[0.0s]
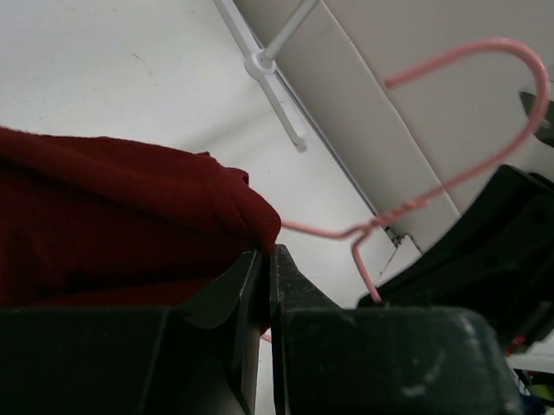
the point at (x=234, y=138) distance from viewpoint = 59.3 cm.
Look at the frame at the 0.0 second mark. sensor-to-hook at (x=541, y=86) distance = 17.2 cm.
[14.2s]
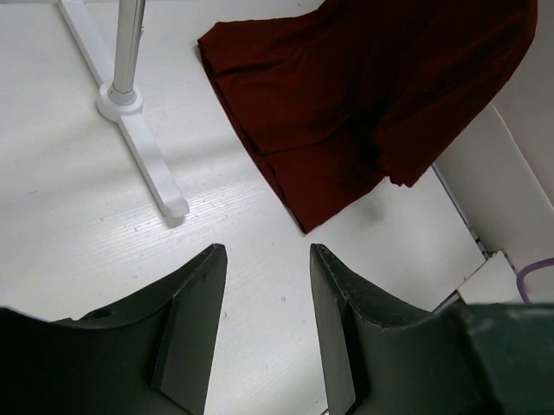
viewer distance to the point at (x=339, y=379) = 7.8 cm.
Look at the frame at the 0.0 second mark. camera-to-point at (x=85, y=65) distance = 47.5 cm.
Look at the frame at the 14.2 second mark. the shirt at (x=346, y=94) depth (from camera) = 66.5 cm.
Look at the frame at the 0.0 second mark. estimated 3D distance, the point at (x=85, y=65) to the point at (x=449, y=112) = 60.6 cm.
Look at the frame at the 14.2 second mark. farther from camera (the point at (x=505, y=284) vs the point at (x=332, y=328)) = The point at (x=505, y=284).
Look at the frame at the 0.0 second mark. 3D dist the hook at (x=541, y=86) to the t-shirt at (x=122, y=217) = 22.2 cm.
